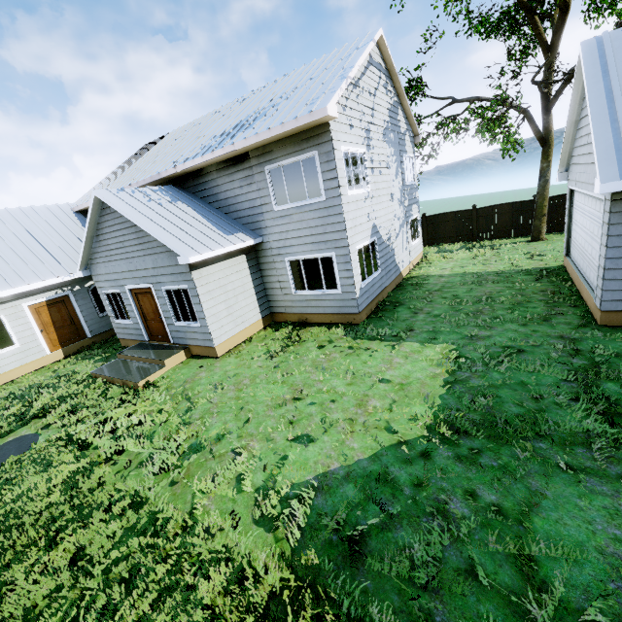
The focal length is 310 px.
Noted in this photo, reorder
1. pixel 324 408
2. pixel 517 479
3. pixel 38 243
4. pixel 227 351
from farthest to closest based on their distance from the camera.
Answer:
pixel 38 243
pixel 227 351
pixel 324 408
pixel 517 479

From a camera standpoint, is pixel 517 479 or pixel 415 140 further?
pixel 415 140

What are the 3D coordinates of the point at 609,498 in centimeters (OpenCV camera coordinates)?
(368, 230, 383)

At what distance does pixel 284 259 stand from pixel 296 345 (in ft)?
10.4

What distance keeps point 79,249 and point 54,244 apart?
2.98 feet

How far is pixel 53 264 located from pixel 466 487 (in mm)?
16375

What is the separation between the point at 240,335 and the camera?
11.0m

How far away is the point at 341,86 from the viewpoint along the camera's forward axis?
8.62 meters

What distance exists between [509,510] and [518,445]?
3.89 feet

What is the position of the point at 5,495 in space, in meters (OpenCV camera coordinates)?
(-6.09, 3.67, 6.20)

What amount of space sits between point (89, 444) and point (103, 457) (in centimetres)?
71

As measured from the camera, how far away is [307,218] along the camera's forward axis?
1003cm

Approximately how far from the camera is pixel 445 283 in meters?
13.0

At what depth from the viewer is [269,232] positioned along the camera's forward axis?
10984mm

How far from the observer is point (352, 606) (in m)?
3.36

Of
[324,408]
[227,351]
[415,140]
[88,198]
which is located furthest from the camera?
[415,140]

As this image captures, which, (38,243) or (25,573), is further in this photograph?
(38,243)

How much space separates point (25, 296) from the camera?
487 inches

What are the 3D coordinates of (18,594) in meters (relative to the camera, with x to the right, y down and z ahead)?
(-3.97, 3.85, 4.23)

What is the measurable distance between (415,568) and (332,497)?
1.35 m

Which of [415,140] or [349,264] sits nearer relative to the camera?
[349,264]

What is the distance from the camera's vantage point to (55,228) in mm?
14492

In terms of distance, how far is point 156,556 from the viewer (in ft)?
14.4
